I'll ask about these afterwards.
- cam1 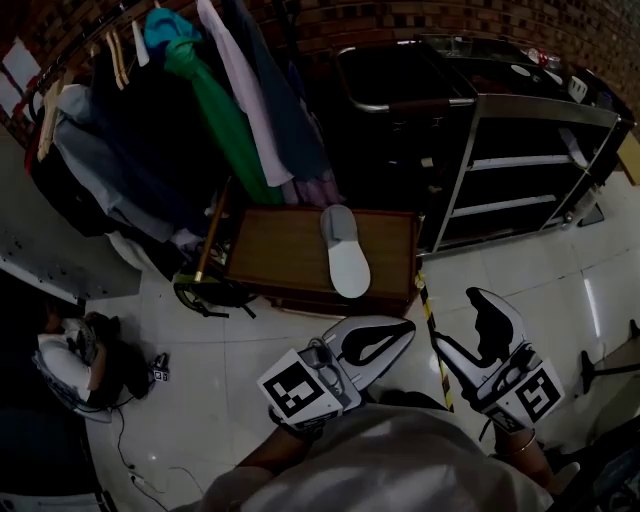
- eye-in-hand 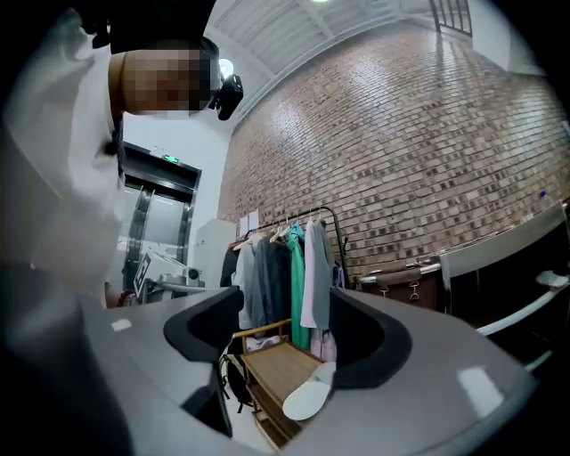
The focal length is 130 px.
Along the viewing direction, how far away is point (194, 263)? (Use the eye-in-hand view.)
about 2.05 m
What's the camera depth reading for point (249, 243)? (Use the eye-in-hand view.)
about 1.10 m
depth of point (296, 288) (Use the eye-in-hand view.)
about 0.71 m
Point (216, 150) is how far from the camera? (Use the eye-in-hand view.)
about 2.93 m
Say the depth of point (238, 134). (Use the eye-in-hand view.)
about 2.94 m
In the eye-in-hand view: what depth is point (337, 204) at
about 1.06 m
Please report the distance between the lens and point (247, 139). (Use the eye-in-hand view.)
about 2.50 m
